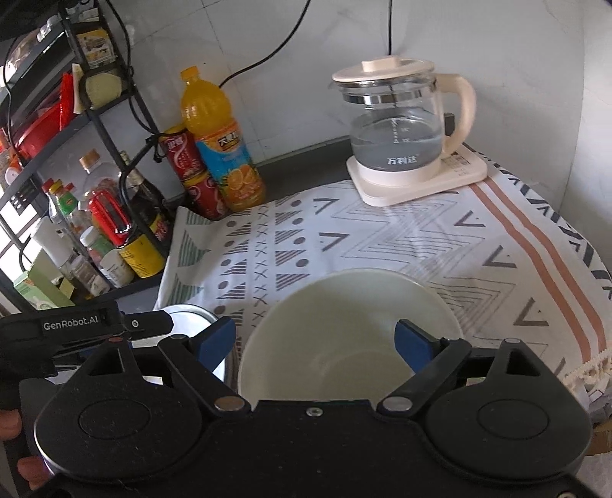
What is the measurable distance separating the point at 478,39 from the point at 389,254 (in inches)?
20.08

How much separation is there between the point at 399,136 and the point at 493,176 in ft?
0.640

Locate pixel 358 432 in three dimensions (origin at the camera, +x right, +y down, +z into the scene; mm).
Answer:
(9, 36, 48)

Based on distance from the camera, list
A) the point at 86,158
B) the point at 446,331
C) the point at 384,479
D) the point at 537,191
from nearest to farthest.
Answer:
the point at 384,479 < the point at 446,331 < the point at 86,158 < the point at 537,191

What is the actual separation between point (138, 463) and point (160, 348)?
0.158 feet

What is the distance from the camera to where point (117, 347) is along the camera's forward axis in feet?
0.234

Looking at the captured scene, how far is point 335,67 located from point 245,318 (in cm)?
44.1

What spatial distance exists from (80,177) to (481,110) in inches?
36.14

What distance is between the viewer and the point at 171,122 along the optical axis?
446 mm

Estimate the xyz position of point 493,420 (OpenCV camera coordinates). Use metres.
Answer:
(0.038, 0.036, 0.044)

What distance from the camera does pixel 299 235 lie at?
424mm

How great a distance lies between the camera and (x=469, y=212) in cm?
36.3

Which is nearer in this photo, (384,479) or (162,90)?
(384,479)

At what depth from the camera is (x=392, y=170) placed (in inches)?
15.09

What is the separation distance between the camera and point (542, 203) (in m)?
0.327

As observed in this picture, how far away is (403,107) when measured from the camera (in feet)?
1.048

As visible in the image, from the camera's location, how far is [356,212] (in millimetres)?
422

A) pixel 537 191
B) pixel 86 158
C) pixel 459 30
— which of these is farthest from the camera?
pixel 537 191

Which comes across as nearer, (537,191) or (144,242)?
(144,242)

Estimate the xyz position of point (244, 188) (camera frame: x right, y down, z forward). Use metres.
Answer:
(-0.122, -0.112, 0.478)

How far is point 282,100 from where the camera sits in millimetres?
466

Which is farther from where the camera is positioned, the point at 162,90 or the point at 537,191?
the point at 537,191

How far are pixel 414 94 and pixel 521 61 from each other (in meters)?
0.444
